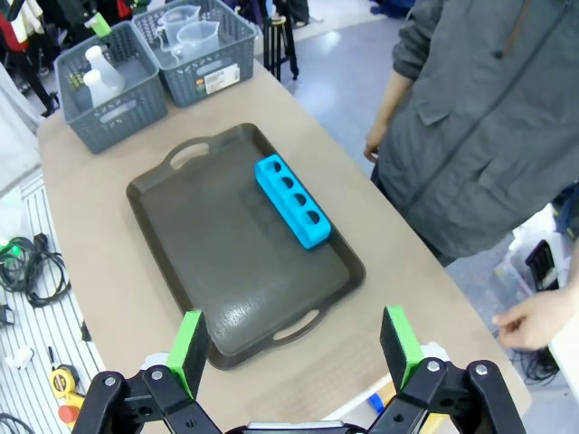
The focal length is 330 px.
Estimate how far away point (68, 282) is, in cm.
63.9
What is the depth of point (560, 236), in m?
1.341
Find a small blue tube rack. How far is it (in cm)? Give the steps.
Location: (291, 200)
Edge pixels: (262, 160), (322, 242)
Apparent span = √((322 - 262)² + (242 - 160)²) = 102 px
Physical span ≈ 17.4 cm
Depth = focal length · physical span / apparent span = 330 · 17.4 / 102 = 56.3 cm
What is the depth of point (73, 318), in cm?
61.7
